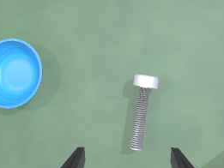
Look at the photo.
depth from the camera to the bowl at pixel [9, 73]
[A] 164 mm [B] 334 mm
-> B
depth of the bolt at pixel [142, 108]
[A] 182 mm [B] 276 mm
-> B
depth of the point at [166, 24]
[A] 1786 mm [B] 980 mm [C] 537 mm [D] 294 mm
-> D
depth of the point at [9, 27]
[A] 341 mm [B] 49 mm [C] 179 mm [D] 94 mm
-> A
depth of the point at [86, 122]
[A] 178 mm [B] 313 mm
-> B
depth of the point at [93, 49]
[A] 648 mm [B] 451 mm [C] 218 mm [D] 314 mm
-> D
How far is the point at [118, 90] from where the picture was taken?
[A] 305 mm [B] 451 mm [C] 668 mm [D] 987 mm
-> A
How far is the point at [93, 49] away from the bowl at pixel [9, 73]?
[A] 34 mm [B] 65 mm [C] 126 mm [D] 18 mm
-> C
